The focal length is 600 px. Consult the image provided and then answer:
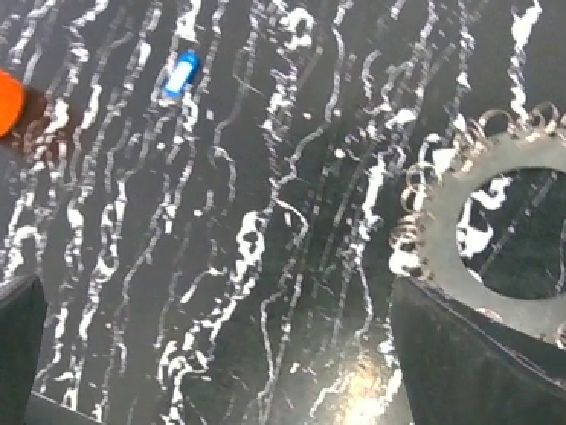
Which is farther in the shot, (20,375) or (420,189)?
(420,189)

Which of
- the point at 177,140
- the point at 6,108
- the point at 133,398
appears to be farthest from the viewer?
the point at 6,108

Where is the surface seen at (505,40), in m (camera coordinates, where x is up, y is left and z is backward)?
(0.121, -0.155, -0.433)

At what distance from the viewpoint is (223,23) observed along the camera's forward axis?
575 mm

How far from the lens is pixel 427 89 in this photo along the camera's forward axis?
1.477ft

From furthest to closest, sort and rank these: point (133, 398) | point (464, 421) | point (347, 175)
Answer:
1. point (133, 398)
2. point (347, 175)
3. point (464, 421)

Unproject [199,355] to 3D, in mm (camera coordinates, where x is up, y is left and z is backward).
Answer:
(-115, 68, -476)

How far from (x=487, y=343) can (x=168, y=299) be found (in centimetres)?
43.1

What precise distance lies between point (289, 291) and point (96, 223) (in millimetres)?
231

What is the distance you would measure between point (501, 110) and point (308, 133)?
144 millimetres

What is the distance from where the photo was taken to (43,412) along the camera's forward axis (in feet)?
1.78

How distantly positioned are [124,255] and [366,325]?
24.5cm

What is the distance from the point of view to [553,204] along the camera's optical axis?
1.266ft

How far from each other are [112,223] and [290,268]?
0.671ft

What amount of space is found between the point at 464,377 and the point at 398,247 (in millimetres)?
322

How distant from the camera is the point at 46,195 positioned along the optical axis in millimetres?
629

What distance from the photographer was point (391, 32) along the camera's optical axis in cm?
48.1

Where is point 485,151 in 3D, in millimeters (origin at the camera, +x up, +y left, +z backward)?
(41, -135, -416)

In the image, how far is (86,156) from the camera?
2.022ft

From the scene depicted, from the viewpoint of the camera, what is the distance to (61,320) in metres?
0.56

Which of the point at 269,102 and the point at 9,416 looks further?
the point at 269,102

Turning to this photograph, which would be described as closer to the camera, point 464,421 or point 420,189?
point 464,421

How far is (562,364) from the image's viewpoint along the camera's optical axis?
3.62 inches
